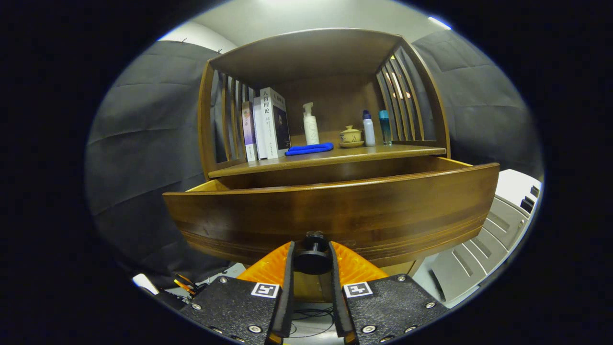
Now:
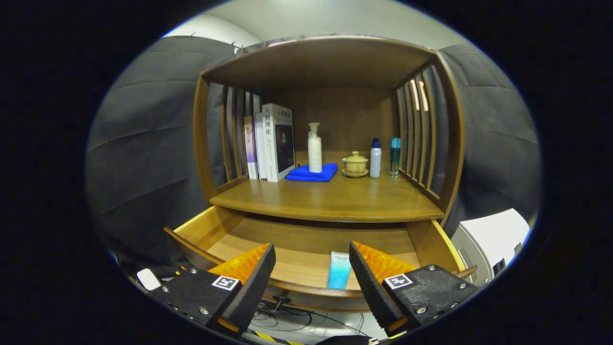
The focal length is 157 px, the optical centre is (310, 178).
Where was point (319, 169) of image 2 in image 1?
[317, 143]
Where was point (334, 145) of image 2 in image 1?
[327, 126]
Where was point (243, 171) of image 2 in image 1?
[241, 154]
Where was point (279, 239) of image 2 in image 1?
hidden
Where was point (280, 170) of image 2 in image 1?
[280, 148]
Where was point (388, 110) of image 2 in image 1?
[371, 92]
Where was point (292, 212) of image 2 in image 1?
[303, 162]
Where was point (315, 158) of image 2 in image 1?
[312, 134]
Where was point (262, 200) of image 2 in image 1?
[267, 163]
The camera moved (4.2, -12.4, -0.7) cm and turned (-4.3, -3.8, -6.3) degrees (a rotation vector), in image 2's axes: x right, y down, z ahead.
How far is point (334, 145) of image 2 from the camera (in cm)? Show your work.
In image 1: (327, 126)
Lens distortion: too large to triangulate
Depth ~ 56.0 cm
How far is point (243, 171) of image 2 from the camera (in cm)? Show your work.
In image 1: (241, 154)
Lens distortion: too large to triangulate
Depth ~ 48.4 cm
